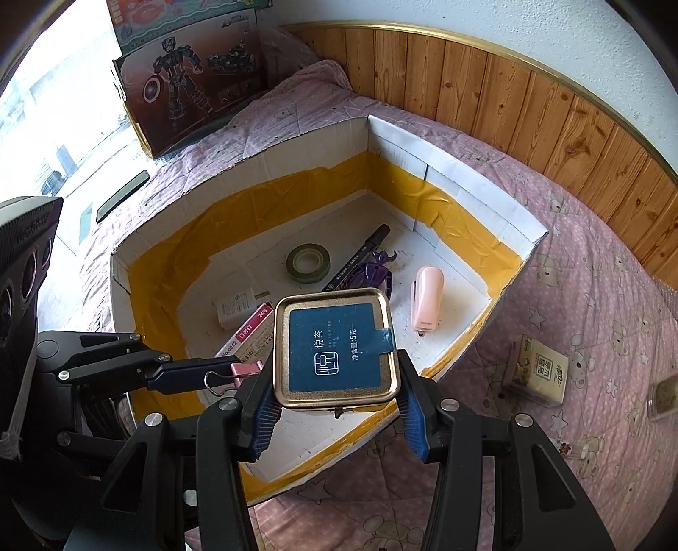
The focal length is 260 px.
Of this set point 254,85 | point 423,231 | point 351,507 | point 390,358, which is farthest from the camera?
point 254,85

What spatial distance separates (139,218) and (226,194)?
12.51 inches

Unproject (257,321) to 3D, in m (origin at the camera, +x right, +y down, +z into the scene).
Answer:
(-0.070, 0.029, 0.218)

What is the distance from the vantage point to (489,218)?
20.2 centimetres

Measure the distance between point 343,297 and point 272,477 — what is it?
19.0cm

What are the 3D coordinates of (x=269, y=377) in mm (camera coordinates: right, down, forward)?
(-27, 35, 95)

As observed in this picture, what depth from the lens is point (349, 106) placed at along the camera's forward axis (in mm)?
527

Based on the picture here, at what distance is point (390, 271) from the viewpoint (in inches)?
11.16

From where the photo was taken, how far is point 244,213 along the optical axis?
248 millimetres

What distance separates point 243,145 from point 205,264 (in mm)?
339

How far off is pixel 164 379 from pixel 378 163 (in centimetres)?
29.7

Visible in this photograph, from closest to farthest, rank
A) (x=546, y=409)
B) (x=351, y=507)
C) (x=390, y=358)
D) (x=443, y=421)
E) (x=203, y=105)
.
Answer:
(x=443, y=421)
(x=390, y=358)
(x=351, y=507)
(x=546, y=409)
(x=203, y=105)

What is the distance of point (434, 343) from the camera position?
0.24 metres

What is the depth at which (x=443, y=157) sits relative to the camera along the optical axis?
0.20m

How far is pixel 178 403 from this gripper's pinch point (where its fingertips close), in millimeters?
138

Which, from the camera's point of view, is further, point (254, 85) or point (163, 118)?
point (254, 85)

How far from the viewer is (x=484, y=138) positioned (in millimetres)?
436

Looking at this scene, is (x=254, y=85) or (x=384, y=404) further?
(x=254, y=85)

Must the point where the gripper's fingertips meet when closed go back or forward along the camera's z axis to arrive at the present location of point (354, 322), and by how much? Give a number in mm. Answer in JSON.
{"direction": "back", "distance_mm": 27}

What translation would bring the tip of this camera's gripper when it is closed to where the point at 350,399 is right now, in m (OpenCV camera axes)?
(0.003, 0.004, -0.040)

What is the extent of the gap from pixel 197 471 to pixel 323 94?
2.432ft

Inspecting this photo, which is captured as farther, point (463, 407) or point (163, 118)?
point (163, 118)

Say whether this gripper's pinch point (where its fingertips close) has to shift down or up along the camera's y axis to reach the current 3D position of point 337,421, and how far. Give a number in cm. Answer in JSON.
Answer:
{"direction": "down", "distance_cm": 8.2}

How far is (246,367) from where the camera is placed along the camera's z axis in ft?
0.47

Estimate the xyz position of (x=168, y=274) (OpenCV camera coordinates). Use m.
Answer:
(-0.177, -0.014, 0.229)

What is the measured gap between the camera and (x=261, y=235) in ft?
0.93

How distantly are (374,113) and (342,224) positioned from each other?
0.38 m
